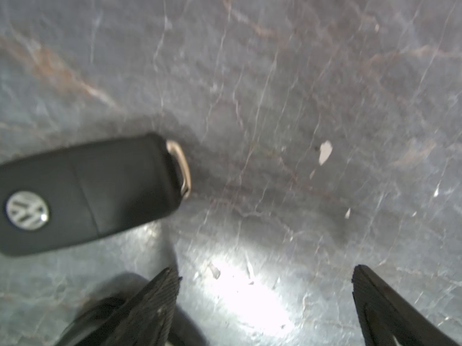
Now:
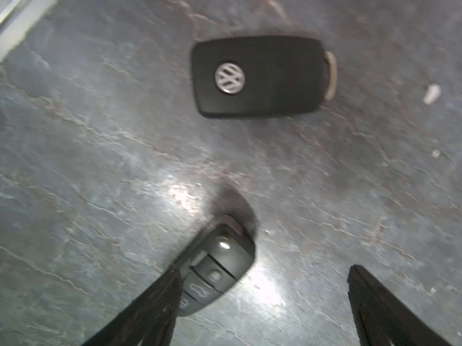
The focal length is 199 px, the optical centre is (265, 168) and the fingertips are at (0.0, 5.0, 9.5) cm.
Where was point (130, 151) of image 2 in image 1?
out of view
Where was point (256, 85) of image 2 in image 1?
[67, 212]
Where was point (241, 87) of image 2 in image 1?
[46, 219]
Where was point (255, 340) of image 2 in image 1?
out of view
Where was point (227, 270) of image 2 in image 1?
out of view
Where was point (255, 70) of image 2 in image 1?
[61, 194]
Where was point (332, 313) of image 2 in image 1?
out of view
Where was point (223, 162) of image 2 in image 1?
[83, 284]
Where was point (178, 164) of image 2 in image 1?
[23, 302]
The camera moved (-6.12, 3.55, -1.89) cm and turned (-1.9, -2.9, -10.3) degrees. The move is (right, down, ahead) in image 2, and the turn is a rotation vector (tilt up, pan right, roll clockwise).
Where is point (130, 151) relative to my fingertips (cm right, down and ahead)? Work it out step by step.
In image 1: out of view, so can't triangulate
Estimated depth ≈ 11.1 cm
Right of the camera = (x - centre x) × depth / focal length = (130 - 265) × 11.1 / 199 = -7.5 cm
Down from the camera = (y - centre y) × depth / focal length = (151 - 168) × 11.1 / 199 = -0.9 cm
From the fingertips = (right, down, depth) - fingertips = (-7.5, -0.9, 11.1) - (0.0, 5.0, 9.5) = (-7.5, -5.9, 1.6) cm
Between the fingers? no
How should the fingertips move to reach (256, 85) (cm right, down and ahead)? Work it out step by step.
In image 1: (67, 212)
Lens distortion: small
With the camera's turn undone = (67, 212) rotated by (1.9, 2.9, 10.3) degrees = (83, 170)
Parallax in x = 83 - 256 = -173 px
Pixels from centre = 83 - 265 = -182 px
Depth = (focal length × move right - pixels from centre × move ahead) / parallax = (199 × (-6.12) - (-182) × (-1.89)) / (-173) = (-1217.88 - 343.98) / (-173) = -1561.86 / (-173) = 9.0 cm
Right of the camera ≈ -0.4 cm
Down from the camera ≈ -3.5 cm
From the fingertips = (right, down, depth) - fingertips = (-0.4, -3.5, 9.0) - (0.0, 5.0, 9.5) = (-0.4, -8.5, -0.5) cm
Between the fingers? no
